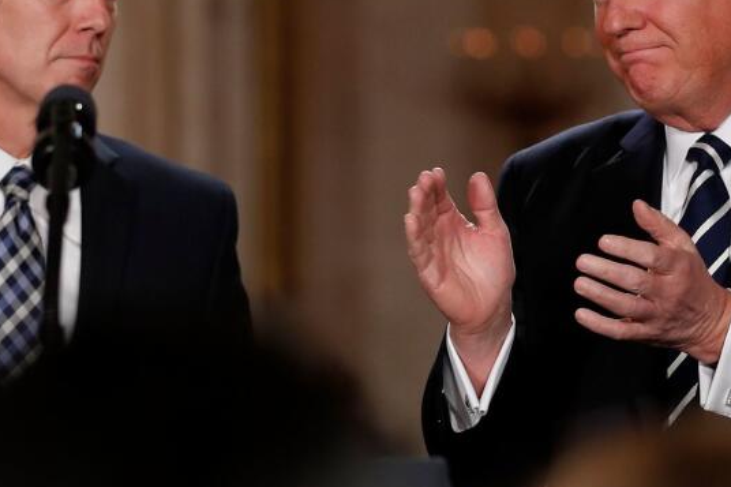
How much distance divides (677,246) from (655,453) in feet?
9.84

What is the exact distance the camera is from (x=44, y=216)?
218 inches

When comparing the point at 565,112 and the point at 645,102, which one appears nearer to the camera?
the point at 645,102

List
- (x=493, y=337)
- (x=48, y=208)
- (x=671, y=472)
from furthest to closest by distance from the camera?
(x=493, y=337)
(x=48, y=208)
(x=671, y=472)

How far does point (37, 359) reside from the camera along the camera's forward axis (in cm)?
180

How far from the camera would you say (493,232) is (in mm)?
5180

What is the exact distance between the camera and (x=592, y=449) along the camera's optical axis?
1898 mm

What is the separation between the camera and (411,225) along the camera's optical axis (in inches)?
199

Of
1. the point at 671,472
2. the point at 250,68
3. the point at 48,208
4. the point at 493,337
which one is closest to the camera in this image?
the point at 671,472

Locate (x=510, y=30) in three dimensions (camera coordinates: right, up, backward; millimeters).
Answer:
(847, 1240, -20874)

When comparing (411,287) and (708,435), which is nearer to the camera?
(708,435)

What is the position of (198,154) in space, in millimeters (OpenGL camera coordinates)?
(-828, 439, -17746)

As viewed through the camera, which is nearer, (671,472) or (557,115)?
(671,472)

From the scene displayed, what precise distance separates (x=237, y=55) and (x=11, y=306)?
14100 millimetres

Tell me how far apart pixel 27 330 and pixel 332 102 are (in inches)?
614

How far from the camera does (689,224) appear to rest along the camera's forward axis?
5.47 m

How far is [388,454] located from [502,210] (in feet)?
13.7

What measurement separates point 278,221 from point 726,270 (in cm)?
1461

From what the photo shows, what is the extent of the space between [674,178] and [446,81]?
15196 millimetres

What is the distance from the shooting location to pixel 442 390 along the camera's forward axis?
17.7ft

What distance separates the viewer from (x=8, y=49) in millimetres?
5567

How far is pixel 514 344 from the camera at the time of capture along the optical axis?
540 cm

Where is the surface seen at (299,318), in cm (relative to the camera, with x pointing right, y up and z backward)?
(-4, -4, -206)
